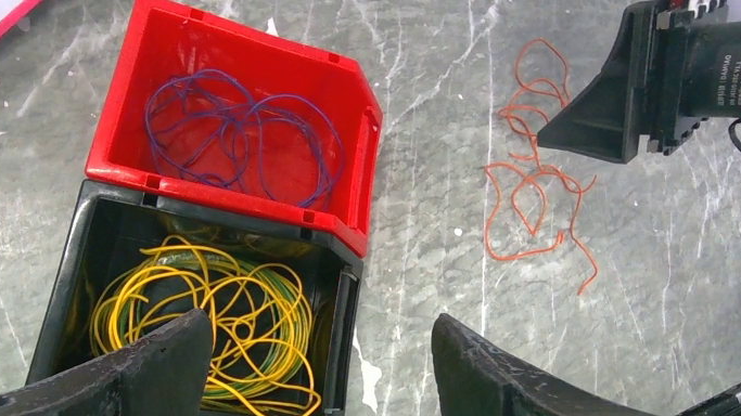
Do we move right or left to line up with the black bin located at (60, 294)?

left

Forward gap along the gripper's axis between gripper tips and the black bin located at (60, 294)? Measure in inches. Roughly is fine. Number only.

2

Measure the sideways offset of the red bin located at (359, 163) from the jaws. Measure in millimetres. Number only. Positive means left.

-19

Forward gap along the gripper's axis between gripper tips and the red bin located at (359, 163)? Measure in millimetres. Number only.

193

